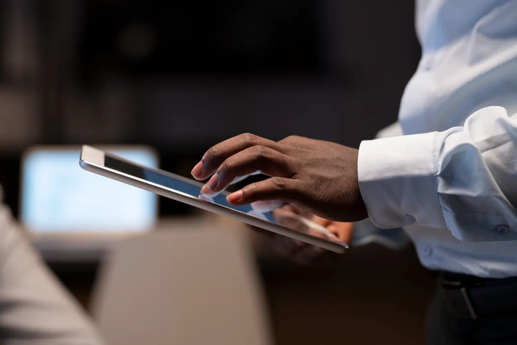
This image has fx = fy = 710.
- the laptop near (81, 203) / the shirt cuff near (399, 181) distance: 54.6 inches
- the shirt cuff near (399, 181) distance to camera: 21.2 inches
- farther of the laptop and the tablet: The laptop
- depth at the surface at (141, 12): 84.0 inches
- sensor-to-surface at (495, 249) distance: 23.6 inches
